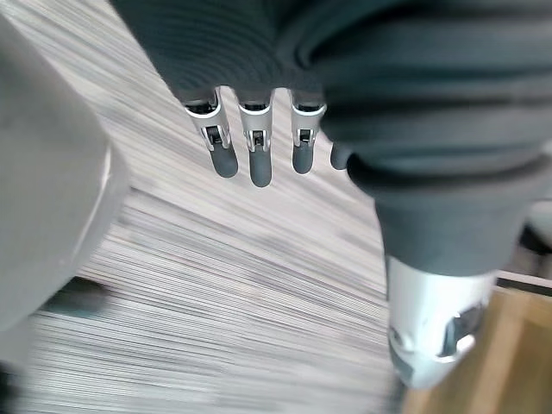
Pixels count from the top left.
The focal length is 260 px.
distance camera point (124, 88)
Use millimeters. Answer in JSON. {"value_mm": 462}
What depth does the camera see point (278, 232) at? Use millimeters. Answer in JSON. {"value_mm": 634}
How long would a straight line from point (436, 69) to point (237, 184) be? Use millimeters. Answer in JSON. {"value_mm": 550}
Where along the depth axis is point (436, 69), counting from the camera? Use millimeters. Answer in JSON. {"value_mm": 42}
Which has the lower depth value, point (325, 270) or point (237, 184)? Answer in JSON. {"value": "point (237, 184)"}
